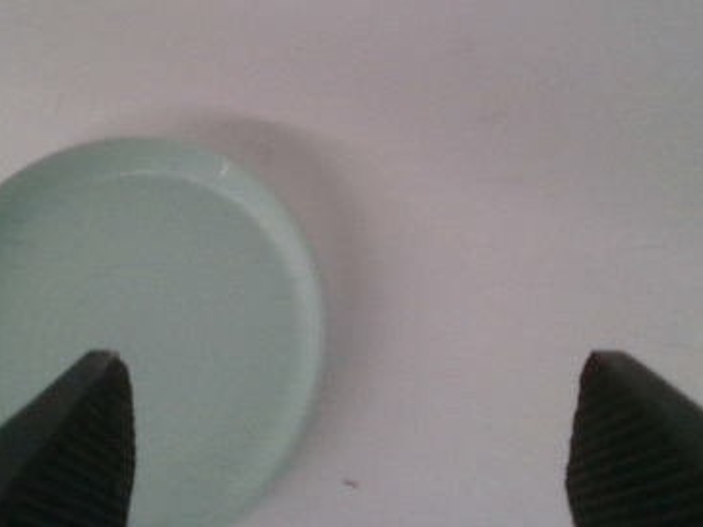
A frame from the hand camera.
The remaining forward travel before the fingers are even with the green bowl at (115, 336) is 10.1 in.
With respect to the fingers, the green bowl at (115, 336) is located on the left.
